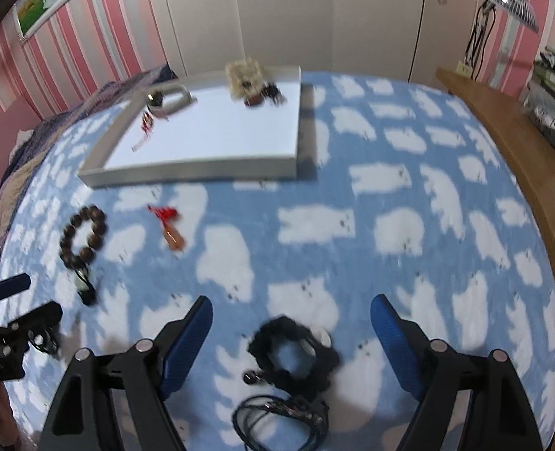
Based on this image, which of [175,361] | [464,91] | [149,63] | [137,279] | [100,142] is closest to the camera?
[175,361]

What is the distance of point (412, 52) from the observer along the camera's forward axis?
2.548 feet

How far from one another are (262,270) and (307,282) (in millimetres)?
41

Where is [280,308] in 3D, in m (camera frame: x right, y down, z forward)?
(0.002, 0.069, 0.191)

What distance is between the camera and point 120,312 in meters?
0.195

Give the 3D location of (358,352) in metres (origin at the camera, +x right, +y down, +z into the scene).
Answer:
(0.064, 0.102, 0.166)

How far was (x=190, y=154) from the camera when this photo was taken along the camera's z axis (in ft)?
0.977

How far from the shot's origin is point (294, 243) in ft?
0.726

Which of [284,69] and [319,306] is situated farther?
[284,69]

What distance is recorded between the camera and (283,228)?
0.758ft

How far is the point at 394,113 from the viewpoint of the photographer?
1.023 feet

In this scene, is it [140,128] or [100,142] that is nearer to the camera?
[100,142]

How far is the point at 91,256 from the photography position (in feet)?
0.742

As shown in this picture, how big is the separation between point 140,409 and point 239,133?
319 mm

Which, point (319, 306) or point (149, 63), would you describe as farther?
point (149, 63)

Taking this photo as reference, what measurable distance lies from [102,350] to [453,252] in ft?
1.248

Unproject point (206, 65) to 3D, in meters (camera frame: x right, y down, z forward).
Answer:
(-0.358, -0.784, 0.947)

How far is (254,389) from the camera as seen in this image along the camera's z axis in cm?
15.8

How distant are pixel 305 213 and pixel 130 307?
0.205 meters

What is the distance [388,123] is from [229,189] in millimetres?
244

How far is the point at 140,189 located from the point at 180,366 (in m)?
0.270

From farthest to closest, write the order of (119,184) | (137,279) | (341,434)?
(119,184) → (137,279) → (341,434)

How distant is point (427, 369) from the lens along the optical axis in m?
0.059
